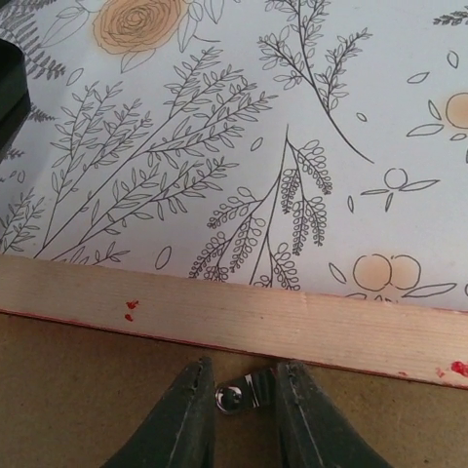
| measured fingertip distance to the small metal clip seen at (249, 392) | 9 mm |
